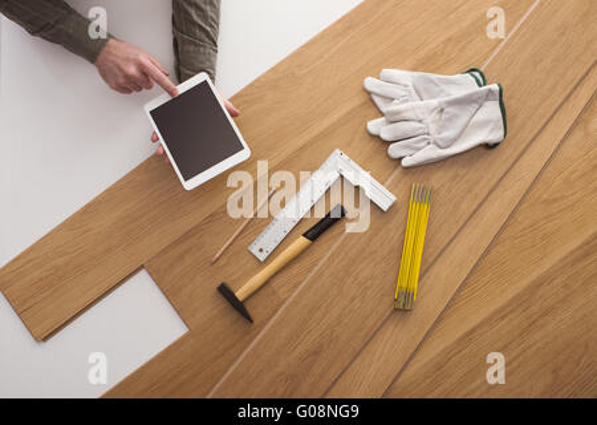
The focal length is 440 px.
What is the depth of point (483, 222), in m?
0.839
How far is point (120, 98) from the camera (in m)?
0.911
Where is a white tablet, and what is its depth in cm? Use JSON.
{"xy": [197, 132], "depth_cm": 81.3}
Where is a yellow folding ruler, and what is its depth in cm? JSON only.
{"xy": [413, 247], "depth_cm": 82.6}
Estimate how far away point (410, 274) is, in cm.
82.0
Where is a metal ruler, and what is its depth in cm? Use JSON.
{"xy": [313, 195], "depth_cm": 85.8}
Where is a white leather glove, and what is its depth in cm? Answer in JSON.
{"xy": [443, 125], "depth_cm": 85.1}
